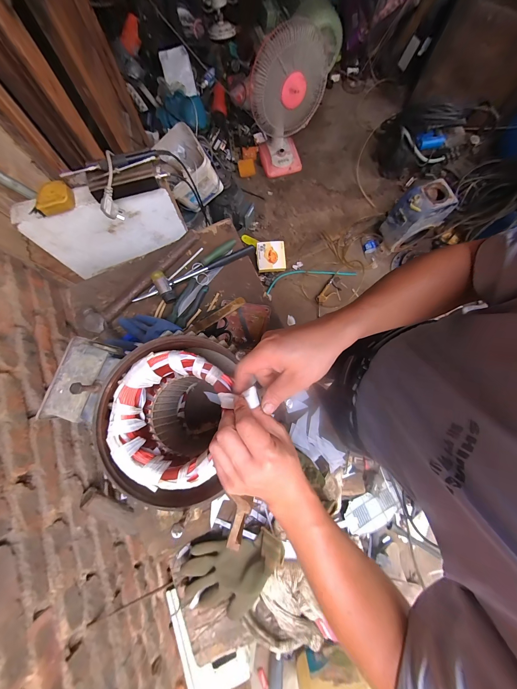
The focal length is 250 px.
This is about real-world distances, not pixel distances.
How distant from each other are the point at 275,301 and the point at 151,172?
1035mm

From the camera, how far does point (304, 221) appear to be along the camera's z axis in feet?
5.079

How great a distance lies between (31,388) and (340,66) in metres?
2.521

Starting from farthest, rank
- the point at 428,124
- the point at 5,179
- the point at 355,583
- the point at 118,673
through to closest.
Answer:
the point at 428,124 > the point at 118,673 > the point at 5,179 > the point at 355,583

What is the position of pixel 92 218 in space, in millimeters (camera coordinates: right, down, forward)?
(-403, -306, 609)

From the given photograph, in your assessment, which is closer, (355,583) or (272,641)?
(355,583)

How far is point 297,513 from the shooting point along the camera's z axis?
0.286m

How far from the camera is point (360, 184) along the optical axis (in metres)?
1.599

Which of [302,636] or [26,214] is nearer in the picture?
[302,636]

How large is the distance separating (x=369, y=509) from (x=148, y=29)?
8.819 feet

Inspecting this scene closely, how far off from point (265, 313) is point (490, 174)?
1.741 metres

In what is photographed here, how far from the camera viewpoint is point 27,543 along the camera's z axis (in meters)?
0.505

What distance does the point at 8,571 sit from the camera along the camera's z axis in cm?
46.2

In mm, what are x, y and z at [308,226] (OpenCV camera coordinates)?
(308, -725, 1538)

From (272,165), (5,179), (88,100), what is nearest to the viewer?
(5,179)

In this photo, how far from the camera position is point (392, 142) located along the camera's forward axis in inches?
54.02

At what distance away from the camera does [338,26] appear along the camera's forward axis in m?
1.585

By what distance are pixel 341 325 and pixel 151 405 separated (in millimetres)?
307

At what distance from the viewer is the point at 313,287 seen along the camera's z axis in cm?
152.2

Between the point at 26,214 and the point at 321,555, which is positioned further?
the point at 26,214

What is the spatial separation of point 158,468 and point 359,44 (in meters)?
2.515

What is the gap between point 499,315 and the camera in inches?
9.94

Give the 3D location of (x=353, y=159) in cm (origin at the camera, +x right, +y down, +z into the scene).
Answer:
(62.8, -122.8, 166.6)
